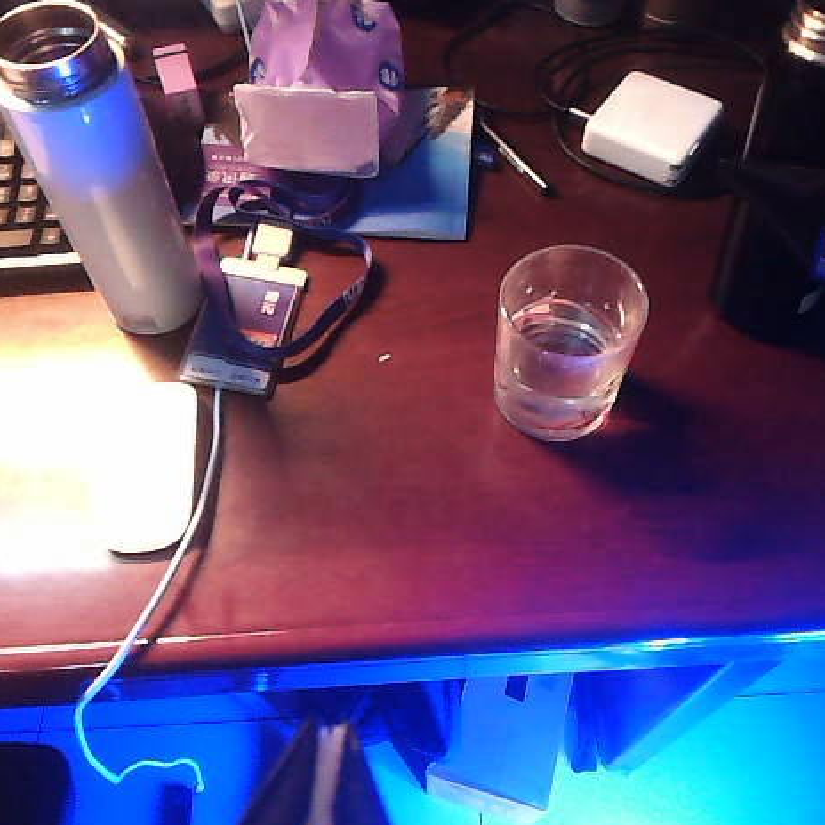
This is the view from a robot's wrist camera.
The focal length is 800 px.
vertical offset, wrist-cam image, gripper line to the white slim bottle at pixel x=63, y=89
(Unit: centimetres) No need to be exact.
3 centimetres up

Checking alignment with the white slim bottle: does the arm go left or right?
left

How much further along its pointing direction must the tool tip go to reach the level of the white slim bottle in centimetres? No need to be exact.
roughly 34 centimetres

